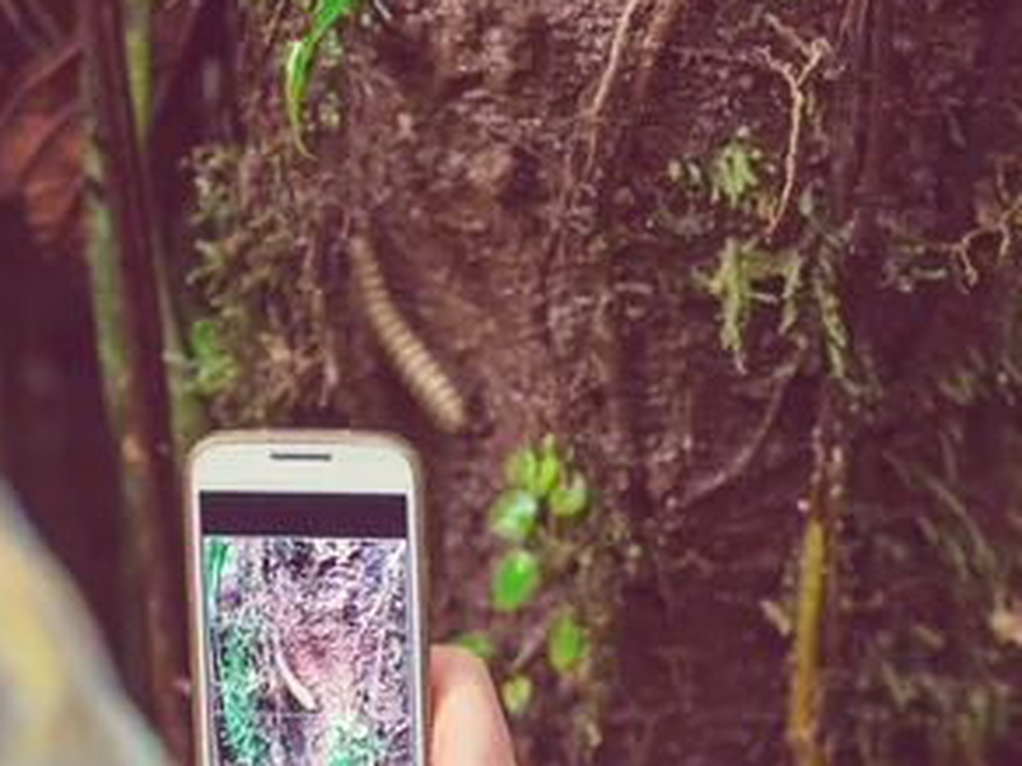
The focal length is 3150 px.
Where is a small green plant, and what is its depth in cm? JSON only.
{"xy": [523, 564], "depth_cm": 103.2}
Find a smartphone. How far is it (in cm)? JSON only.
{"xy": [306, 641], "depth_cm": 96.6}
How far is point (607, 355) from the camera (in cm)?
100.3
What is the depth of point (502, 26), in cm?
96.7
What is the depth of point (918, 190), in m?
0.988
